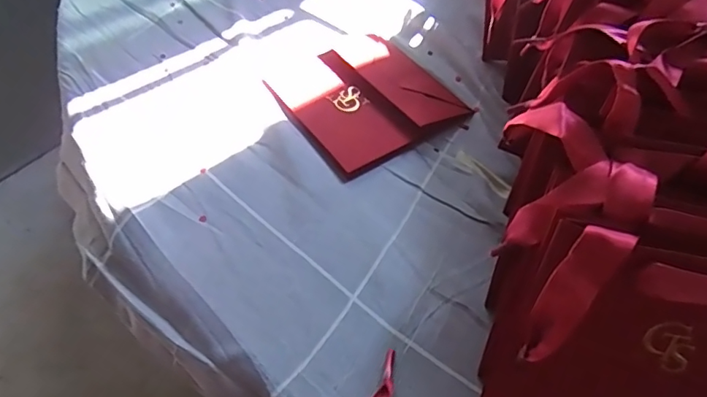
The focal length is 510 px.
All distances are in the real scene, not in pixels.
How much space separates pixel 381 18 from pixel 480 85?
14.0cm

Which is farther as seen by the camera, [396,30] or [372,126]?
[396,30]

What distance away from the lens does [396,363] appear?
12.46 inches

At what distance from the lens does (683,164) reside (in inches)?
10.11

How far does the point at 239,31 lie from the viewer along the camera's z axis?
0.512 m

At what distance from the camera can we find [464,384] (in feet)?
1.017

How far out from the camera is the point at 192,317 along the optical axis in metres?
0.322

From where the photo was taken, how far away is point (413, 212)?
0.389 m

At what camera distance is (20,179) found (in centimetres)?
154.8

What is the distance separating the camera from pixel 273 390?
0.297m

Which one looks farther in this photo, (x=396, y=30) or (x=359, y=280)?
(x=396, y=30)

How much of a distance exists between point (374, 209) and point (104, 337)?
1.108m

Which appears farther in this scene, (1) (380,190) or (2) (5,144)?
(2) (5,144)

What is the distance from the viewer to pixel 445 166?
41.7 centimetres

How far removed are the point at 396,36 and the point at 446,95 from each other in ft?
0.363

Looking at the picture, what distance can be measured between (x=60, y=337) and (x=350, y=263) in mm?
1180

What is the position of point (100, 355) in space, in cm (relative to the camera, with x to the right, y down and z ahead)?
(-60.6, 37.7, 122.0)

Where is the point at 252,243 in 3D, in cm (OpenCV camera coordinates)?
(-7.2, 3.2, 36.1)

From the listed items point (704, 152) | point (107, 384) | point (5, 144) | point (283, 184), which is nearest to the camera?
point (704, 152)

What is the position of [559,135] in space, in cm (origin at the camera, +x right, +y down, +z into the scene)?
(10.3, -3.2, 25.6)

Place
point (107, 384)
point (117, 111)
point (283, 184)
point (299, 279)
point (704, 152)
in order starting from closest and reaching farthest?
point (704, 152) < point (299, 279) < point (283, 184) < point (117, 111) < point (107, 384)

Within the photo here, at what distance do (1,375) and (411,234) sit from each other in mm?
1256

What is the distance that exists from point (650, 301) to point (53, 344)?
1.365 metres
